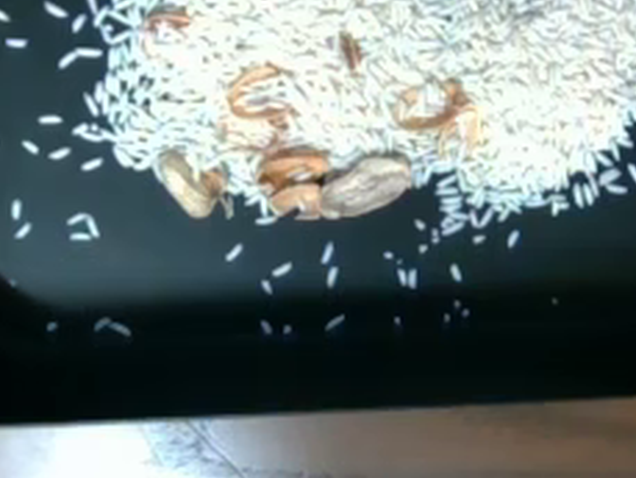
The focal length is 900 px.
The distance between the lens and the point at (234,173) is 26.3cm.
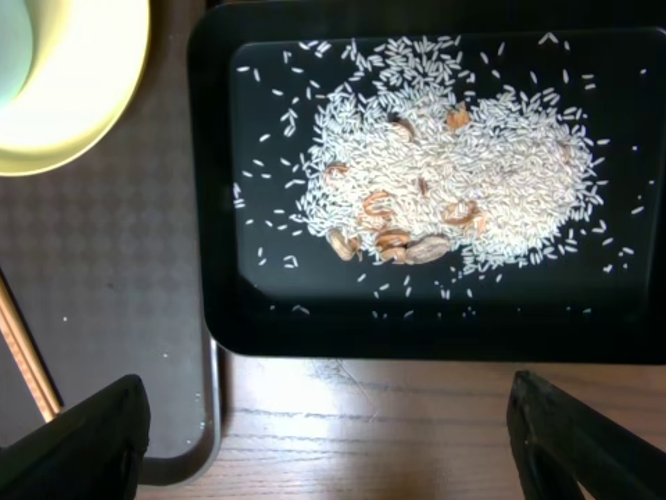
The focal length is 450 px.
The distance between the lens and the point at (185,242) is 28.4cm.
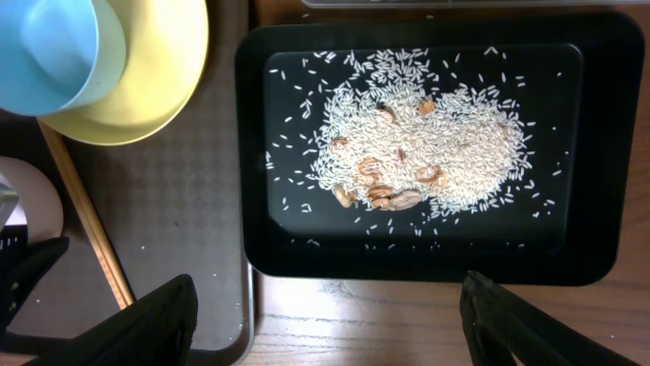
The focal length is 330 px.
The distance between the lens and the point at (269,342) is 31.4cm.
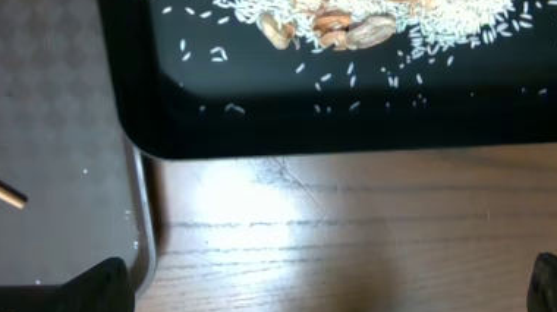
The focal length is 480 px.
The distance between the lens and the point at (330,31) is 25.1cm.
